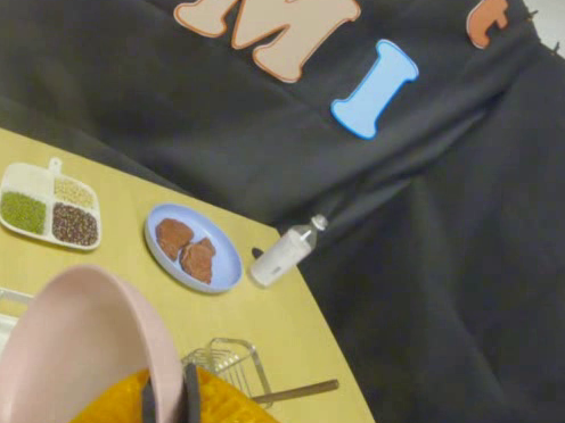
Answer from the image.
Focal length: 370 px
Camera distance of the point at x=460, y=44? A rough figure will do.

109 cm

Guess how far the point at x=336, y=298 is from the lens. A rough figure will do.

136 cm

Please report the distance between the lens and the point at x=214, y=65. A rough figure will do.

82 cm

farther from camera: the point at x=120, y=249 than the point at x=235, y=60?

no

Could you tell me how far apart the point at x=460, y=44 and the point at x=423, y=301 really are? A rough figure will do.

101 cm

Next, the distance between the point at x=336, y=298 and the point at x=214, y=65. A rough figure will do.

101 cm

